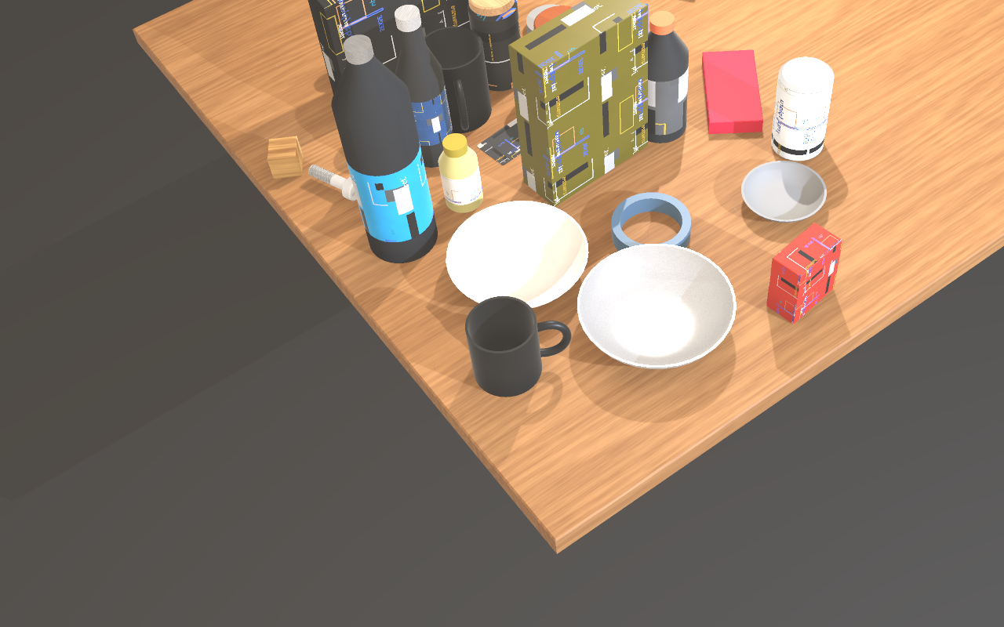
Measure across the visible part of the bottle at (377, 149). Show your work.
Actual span ≈ 8.6 cm
Edge pixels: (345, 157), (418, 139)
Span in the image = √((418 - 345)² + (157 - 139)²) = 75 px
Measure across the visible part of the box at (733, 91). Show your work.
Actual span ≈ 7.1 cm
Edge pixels: (705, 94), (758, 89)
Span in the image = √((758 - 705)² + (94 - 89)²) = 53 px
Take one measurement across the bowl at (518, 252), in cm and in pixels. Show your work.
Actual span ≈ 17.0 cm
Edge pixels: (447, 246), (586, 259)
Span in the image = √((586 - 447)² + (259 - 246)²) = 140 px
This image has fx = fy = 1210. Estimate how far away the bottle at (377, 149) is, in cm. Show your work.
Depth = focal length × actual span / span in the image = 1210 × 8.6 / 75 = 138.7 cm
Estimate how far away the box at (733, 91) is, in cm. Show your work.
Depth = focal length × actual span / span in the image = 1210 × 7.1 / 53 = 162.1 cm
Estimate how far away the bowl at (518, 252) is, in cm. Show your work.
Depth = focal length × actual span / span in the image = 1210 × 17.0 / 140 = 146.9 cm
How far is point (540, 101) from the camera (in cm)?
140.4
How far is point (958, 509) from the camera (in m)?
1.92
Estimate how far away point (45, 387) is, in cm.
225.0
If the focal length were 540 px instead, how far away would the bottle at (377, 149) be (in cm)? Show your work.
Depth = focal length × actual span / span in the image = 540 × 8.6 / 75 = 61.9 cm
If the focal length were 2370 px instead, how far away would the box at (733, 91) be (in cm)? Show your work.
Depth = focal length × actual span / span in the image = 2370 × 7.1 / 53 = 317.5 cm
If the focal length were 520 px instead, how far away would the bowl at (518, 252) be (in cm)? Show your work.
Depth = focal length × actual span / span in the image = 520 × 17.0 / 140 = 63.1 cm
